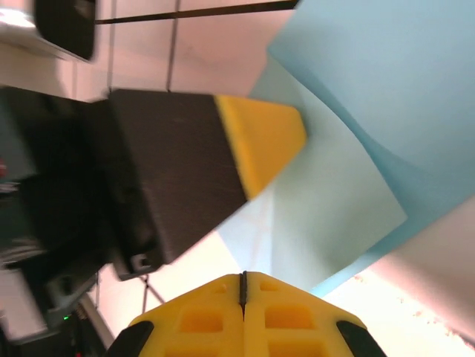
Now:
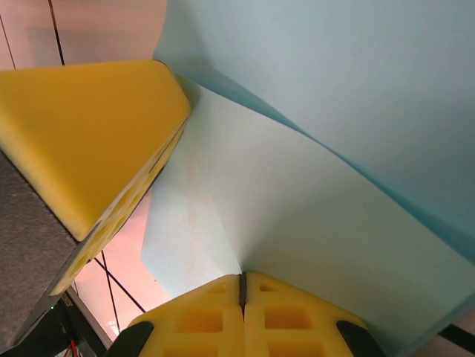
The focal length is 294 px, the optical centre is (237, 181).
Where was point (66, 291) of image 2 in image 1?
[80, 304]
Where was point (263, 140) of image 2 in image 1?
[326, 195]
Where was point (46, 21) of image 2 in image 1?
[159, 87]
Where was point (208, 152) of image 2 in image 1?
[282, 197]
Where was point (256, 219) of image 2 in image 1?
[311, 245]
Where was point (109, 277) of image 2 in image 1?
[148, 289]
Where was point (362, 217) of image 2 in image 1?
[386, 247]
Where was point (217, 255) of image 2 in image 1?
[272, 270]
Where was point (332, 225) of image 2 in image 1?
[366, 252]
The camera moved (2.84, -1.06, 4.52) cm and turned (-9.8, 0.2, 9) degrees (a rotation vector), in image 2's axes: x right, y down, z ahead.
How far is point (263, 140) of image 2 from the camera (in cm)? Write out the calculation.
Same point in image 1: (326, 195)
Lens distortion: small
Without the rotation = (326, 195) rotated by (9.8, -0.2, -9) degrees = (323, 131)
Disparity in x = 323 − 263 = 60 px
Pixels from centre = 323 − 237 = 86 px
Depth = (focal length × move right − pixels from centre × move ahead) / disparity = (294 × 2.84 − 86 × 4.52) / 60 = (834.96 − 388.72) / 60 = 446.24 / 60 = 7.4 cm
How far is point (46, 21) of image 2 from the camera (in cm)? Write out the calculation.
Same point in image 1: (159, 87)
Lens distortion: small
Without the rotation = (159, 87) rotated by (9.8, -0.2, -9) degrees = (134, 43)
Disparity in x = 134 − 46 = 88 px
Pixels from centre = 134 − 237 = -103 px
Depth = (focal length × move right − pixels from centre × move ahead) / disparity = (294 × 2.84 − (-103) × 4.52) / 88 = (834.96 − (-465.56)) / 88 = 1300.52 / 88 = 14.8 cm
